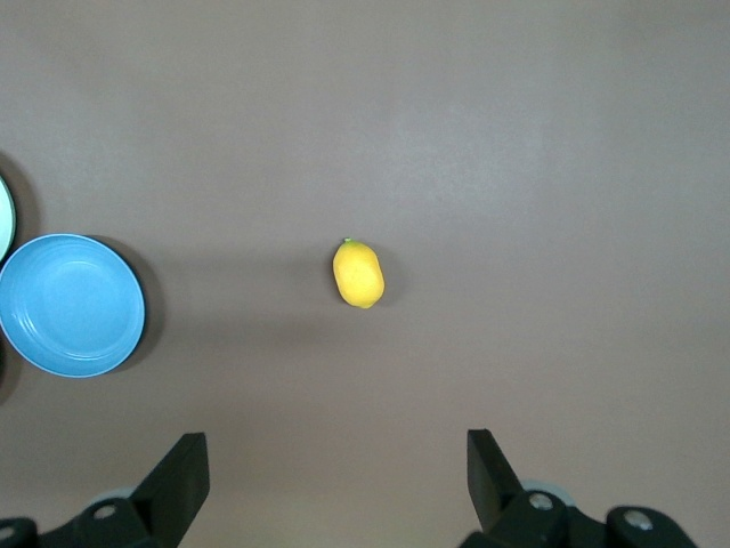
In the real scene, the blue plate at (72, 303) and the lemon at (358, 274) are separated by forty centimetres, point to point.
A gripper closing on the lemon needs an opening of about six centimetres.
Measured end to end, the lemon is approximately nine centimetres.
